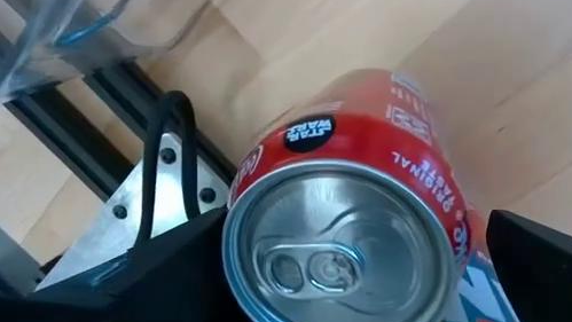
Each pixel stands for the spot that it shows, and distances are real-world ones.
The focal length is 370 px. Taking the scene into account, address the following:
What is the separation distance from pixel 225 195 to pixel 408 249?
145 millimetres

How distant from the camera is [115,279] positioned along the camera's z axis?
6.7 cm

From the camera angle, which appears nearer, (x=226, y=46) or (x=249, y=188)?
(x=249, y=188)

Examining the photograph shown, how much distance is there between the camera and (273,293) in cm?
8.3

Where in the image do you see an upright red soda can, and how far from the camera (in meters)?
[339, 262], 0.076 meters

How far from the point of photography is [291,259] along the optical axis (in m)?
0.08

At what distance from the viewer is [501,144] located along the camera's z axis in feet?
0.58

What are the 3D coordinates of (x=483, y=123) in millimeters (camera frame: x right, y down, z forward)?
(97, -19, 175)

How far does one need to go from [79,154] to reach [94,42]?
6.6 centimetres

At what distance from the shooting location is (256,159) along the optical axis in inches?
3.24

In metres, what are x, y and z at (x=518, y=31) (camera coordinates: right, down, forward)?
(0.105, -0.058, 0.159)

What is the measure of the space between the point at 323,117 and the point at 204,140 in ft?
0.47

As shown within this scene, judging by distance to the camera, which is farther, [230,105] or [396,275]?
[230,105]

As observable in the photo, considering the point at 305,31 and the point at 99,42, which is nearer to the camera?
the point at 305,31

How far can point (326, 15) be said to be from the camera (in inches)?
7.02

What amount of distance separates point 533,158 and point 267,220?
0.522 ft

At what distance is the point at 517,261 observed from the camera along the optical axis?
0.09m

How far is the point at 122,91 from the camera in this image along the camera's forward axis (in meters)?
0.21
